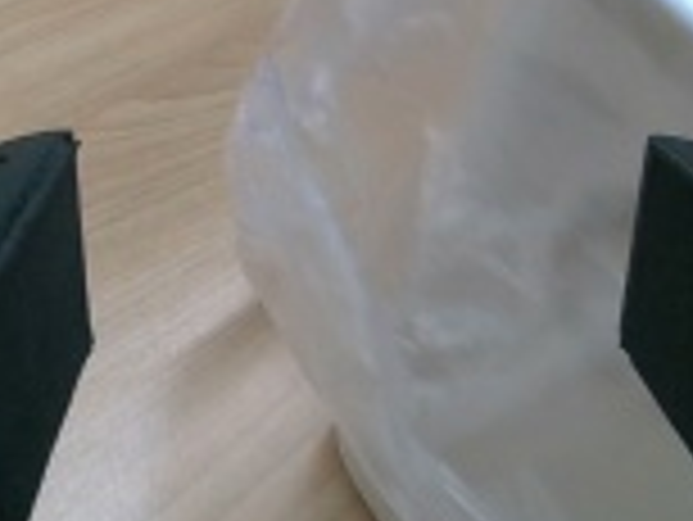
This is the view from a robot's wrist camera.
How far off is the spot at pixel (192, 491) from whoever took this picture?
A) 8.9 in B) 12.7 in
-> A)
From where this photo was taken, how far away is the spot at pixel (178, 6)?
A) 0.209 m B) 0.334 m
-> B)
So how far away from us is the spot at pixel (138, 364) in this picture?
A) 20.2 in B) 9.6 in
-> B)
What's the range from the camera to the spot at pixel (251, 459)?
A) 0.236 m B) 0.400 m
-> A)
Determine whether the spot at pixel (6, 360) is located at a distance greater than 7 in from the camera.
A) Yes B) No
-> B)
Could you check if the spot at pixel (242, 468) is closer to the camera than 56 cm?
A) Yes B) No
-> A)
